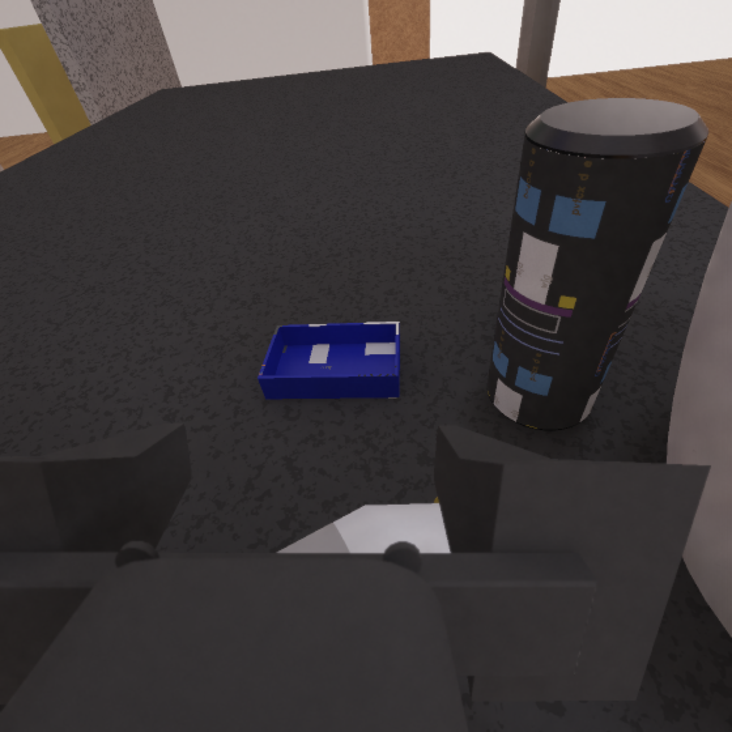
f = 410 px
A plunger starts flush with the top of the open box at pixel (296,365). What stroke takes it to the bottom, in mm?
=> 16
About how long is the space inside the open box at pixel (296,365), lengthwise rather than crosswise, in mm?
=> 75
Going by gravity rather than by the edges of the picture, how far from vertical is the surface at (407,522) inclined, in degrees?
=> 61
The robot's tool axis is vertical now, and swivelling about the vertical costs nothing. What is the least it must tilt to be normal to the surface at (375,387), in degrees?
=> 90
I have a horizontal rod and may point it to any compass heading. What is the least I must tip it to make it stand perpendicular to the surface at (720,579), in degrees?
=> 16
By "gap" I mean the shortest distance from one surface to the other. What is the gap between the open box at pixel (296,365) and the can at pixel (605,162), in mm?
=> 48
